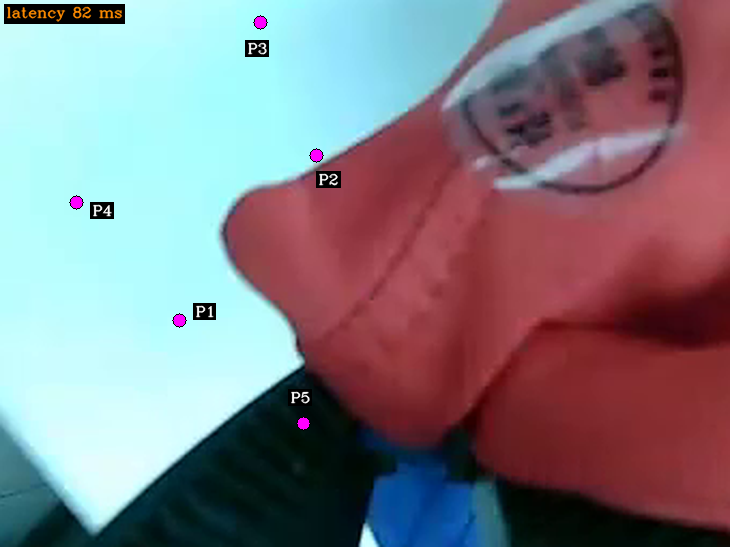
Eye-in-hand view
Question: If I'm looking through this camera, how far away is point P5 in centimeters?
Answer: 11.4

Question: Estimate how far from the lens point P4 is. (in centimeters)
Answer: 33.7

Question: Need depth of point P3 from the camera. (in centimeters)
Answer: 31.8

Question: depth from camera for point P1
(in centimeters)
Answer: 32.6

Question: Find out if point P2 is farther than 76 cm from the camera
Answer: no

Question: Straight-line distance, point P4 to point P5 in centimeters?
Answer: 24.3

